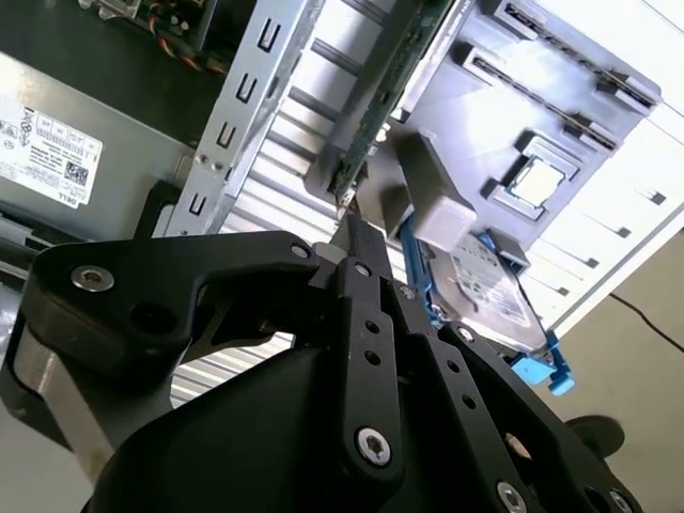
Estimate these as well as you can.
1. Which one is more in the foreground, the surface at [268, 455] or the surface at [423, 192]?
surface at [268, 455]
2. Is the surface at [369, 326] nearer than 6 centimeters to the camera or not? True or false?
false
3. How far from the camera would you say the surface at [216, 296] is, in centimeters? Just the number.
9.5
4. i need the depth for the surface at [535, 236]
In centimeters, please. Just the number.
39.0
